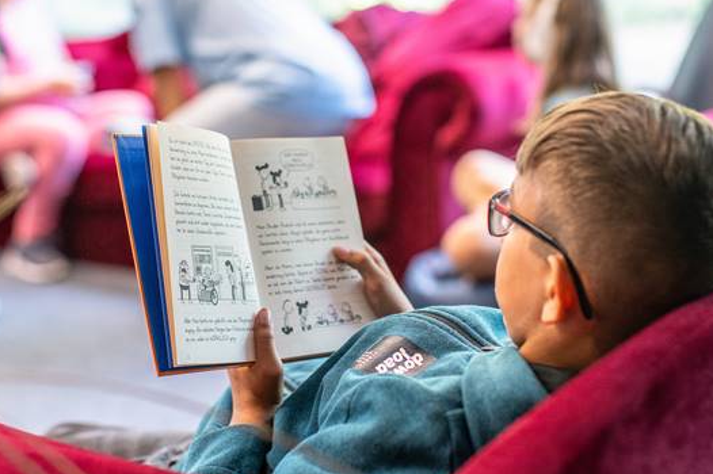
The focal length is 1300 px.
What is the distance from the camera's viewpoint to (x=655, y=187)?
103 centimetres

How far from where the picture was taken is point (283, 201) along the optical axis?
142 centimetres

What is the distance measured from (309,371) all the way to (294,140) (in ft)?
0.99

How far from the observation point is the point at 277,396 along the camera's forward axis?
1398 millimetres

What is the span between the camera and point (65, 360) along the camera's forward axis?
140 inches

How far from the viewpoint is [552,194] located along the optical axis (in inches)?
42.9

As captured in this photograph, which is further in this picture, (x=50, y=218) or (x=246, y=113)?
(x=50, y=218)

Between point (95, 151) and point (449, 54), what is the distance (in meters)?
1.34

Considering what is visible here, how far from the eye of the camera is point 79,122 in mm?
4666

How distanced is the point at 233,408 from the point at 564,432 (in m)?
0.58

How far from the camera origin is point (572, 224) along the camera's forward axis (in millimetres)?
1076

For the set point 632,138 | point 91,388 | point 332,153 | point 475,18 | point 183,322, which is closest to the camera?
point 632,138

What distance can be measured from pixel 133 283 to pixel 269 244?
3.08 metres

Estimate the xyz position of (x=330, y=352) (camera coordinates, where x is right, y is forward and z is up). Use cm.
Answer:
(-3, 143, -13)

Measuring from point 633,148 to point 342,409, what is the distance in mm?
358

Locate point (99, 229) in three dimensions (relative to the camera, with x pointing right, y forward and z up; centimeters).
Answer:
(-90, 457, 3)

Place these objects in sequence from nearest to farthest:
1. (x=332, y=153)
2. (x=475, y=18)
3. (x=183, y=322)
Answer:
(x=183, y=322)
(x=332, y=153)
(x=475, y=18)

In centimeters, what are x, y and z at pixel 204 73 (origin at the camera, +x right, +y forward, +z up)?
(-43, 367, 46)

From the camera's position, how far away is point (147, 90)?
509 centimetres

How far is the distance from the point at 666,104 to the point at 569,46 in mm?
2145

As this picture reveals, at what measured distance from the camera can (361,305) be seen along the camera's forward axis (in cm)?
147

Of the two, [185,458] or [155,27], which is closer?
[185,458]

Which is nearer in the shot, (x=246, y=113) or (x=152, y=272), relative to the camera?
(x=152, y=272)
